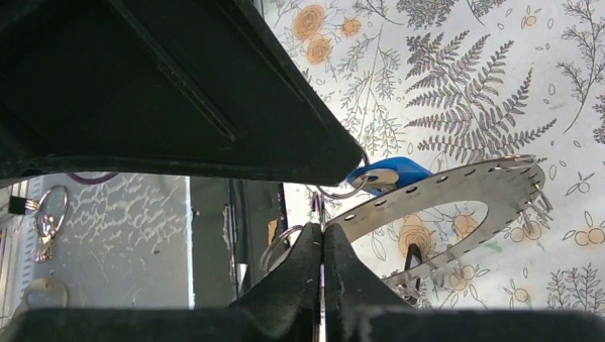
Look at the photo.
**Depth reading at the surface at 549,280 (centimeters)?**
26.6 cm

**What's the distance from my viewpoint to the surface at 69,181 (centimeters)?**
66.1 cm

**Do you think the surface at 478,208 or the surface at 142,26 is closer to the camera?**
the surface at 142,26

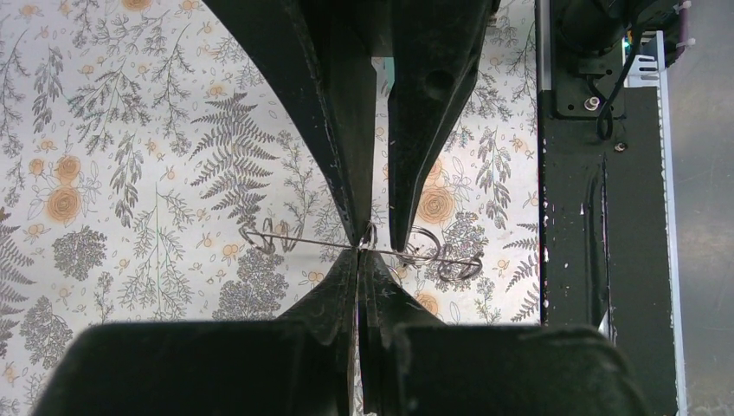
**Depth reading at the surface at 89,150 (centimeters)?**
42.2 cm

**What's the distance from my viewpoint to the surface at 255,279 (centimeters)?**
39.0 cm

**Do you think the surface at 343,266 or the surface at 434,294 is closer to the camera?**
the surface at 343,266

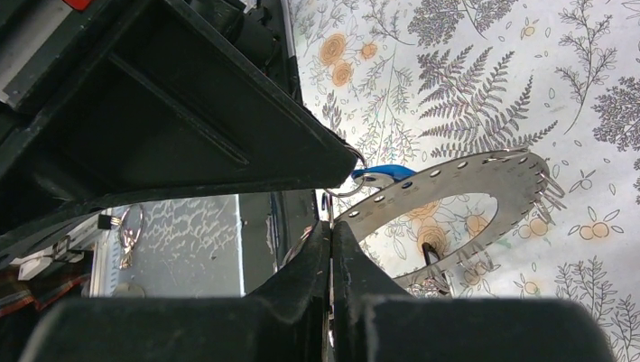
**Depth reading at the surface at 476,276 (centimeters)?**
29.0 cm

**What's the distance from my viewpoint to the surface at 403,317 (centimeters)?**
3.3 cm

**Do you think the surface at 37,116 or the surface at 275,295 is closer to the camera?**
the surface at 275,295

